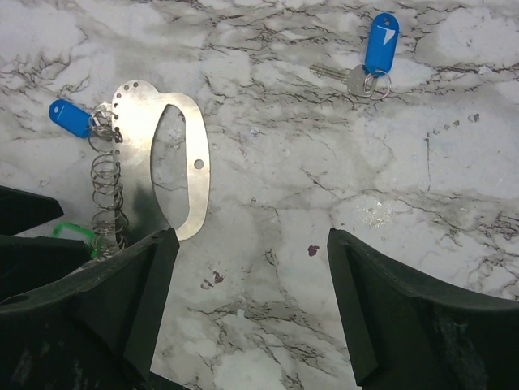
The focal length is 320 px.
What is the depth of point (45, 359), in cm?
6.3
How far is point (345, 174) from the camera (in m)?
0.25
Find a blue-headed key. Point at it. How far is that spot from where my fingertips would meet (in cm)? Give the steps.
Where the fingertips would meet: at (249, 239), depth: about 14.9 cm
Blue-headed key: at (384, 28), depth: about 24.2 cm
Ahead = object depth - fingertip depth = 24.2 - 14.9 = 9.3 cm
Right of the fingertips: about 10.0 cm
Down from the fingertips: about -14.9 cm
Total distance = sqrt(ahead^2 + right^2 + down^2) = sqrt(9.3^2 + 10.0^2 + (-14.9)^2) = 20.2 cm
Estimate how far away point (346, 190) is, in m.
0.25
